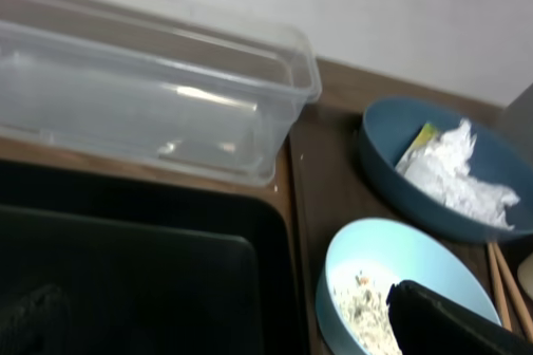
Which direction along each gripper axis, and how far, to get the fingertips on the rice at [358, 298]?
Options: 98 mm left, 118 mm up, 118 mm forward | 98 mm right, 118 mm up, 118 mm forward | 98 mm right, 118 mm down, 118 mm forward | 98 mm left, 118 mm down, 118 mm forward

98 mm right, 118 mm down, 118 mm forward

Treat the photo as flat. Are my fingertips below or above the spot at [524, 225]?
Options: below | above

below

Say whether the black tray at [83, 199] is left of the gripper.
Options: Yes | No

Yes

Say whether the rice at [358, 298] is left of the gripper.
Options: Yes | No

No

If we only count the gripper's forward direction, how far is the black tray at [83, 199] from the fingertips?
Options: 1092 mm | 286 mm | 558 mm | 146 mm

146 mm

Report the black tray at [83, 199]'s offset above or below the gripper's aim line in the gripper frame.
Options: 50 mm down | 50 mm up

50 mm down

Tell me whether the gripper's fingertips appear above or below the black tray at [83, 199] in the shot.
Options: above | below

below

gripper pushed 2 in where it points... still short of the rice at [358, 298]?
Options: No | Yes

Yes

